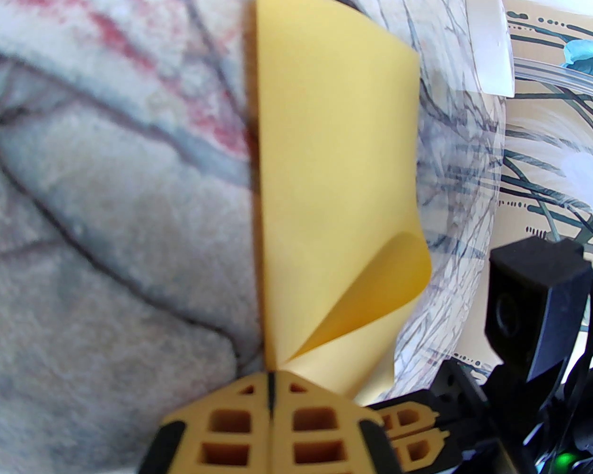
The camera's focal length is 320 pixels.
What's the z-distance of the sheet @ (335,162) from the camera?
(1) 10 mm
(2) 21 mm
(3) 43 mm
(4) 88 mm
4
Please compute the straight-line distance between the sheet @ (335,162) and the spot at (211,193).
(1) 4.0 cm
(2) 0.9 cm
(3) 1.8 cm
1
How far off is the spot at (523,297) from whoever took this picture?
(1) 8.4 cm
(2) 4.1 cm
1
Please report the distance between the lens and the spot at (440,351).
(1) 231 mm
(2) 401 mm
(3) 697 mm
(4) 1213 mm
2
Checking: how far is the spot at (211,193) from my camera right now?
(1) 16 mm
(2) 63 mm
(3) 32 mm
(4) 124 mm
2
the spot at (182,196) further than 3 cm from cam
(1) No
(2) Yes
2
